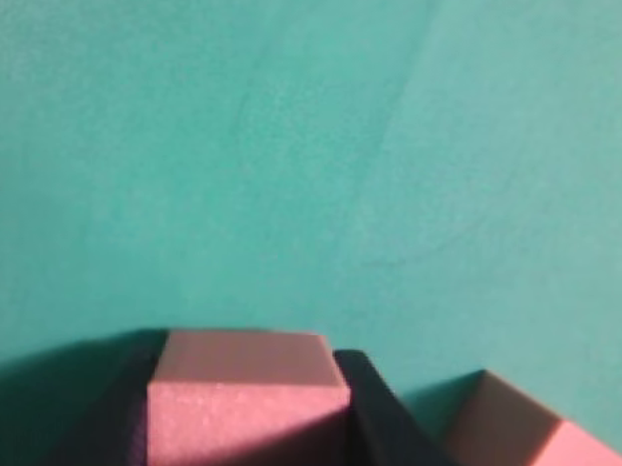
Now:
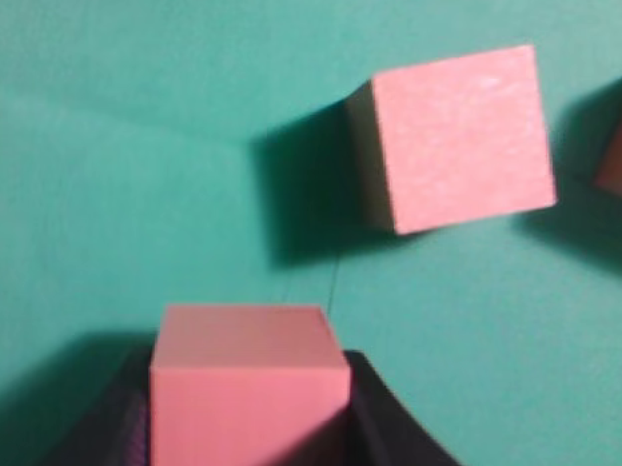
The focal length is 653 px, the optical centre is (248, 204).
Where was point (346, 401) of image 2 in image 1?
moved
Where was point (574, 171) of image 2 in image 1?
hidden
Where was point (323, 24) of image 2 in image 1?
[155, 268]
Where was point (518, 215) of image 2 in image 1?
out of view
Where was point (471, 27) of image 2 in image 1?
[314, 300]
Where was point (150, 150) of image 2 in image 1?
out of view
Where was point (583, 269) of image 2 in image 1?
out of view
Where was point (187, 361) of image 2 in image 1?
moved
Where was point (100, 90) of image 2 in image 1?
out of view
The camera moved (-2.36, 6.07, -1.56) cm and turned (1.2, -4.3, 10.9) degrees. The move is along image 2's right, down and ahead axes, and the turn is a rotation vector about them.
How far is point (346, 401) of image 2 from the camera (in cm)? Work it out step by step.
In image 1: it moved, so can't triangulate
Estimated depth ≈ 10.0 cm
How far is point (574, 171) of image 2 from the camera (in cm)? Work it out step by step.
In image 1: hidden, so can't triangulate
Estimated depth ≈ 15.4 cm
